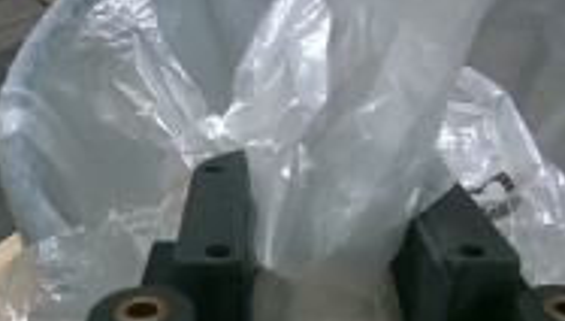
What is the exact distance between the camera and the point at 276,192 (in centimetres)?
9.2

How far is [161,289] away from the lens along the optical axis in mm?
73

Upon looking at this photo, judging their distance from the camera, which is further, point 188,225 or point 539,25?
point 539,25

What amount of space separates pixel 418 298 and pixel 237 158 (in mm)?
37

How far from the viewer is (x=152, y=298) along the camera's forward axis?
7.1 centimetres

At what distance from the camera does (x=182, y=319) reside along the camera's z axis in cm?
6.8

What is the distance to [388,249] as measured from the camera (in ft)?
0.290

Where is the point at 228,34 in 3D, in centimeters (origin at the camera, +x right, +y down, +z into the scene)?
(-2.5, -5.7, 30.2)

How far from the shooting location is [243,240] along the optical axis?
0.263 ft

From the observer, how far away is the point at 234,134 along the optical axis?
11.8 cm

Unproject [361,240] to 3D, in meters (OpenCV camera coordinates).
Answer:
(0.010, 0.010, 0.086)

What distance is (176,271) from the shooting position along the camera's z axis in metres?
0.076

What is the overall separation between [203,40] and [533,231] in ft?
0.697

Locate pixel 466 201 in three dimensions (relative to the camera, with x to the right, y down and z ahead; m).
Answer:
(0.025, 0.006, 0.090)

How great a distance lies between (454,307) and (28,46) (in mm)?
187

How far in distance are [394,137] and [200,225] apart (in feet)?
0.089

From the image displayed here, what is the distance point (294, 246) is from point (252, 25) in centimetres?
22.9

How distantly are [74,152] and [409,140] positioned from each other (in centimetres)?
16.4

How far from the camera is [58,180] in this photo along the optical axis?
0.664 ft
